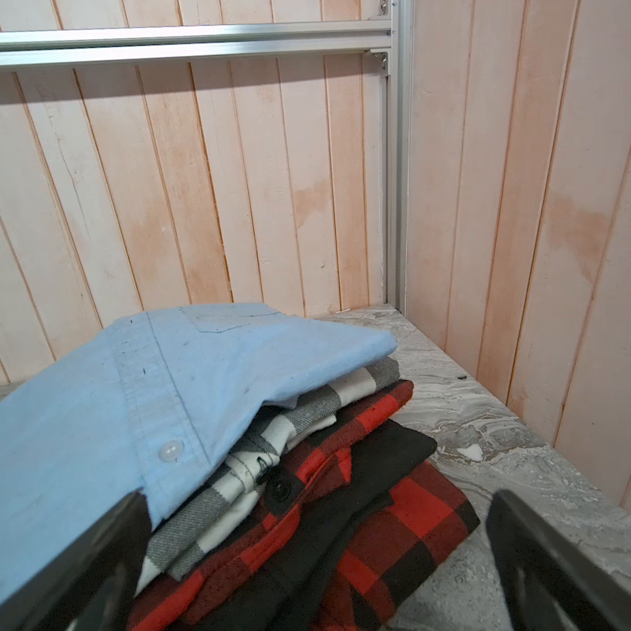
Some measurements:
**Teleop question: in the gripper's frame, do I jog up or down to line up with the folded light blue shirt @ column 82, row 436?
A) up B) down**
B

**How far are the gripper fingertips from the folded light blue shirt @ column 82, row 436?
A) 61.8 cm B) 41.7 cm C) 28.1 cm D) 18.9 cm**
D

